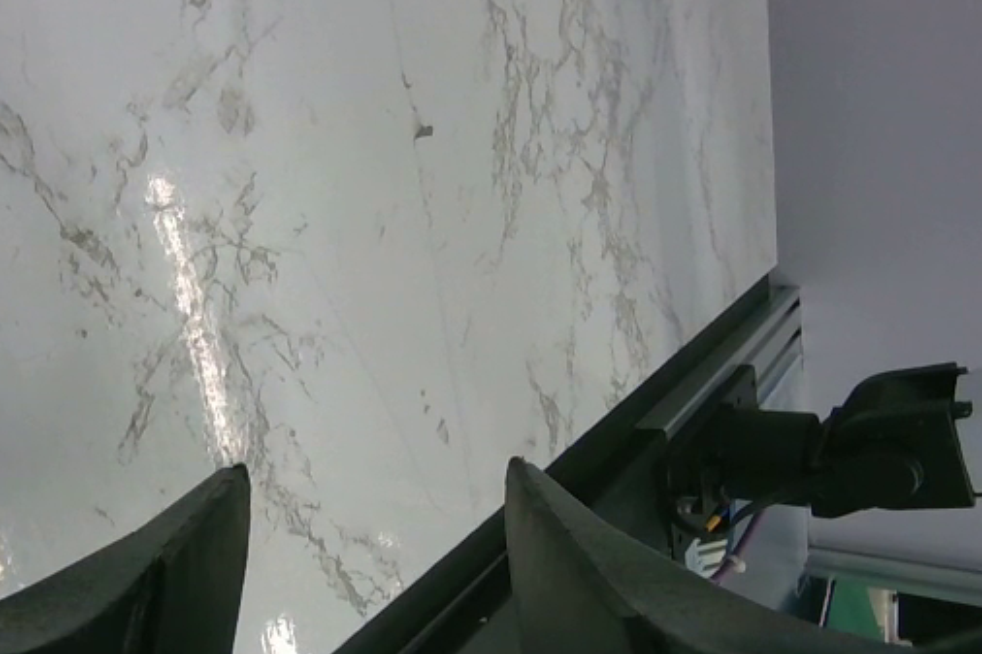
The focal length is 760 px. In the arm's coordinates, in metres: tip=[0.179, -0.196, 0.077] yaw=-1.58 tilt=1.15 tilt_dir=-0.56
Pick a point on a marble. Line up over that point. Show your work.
Marble: at (132, 204)
Going straight down, the gripper lands at: (168, 461)
Offset right in the picture ≈ -0.013 m
Offset up in the picture ≈ 0.063 m
Picture right, in the arm's axes = (cos(yaw), sin(yaw)) = (cos(-1.58), sin(-1.58)) = (-0.009, -1.000)
Picture up, in the arm's axes = (-sin(yaw), cos(yaw)) = (1.000, -0.009)
Move = offset right × picture right + offset up × picture up = -0.013 × (-0.009, -1.000) + 0.063 × (1.000, -0.009) = (0.063, 0.012) m
New position = tip + move = (0.179, -0.196) + (0.063, 0.012) = (0.242, -0.184) m
Distance to move = √(0.063² + 0.012²) = 0.064 m
Lined up already (within 0.02 m)? 0.064 ≥ 0.02, so no
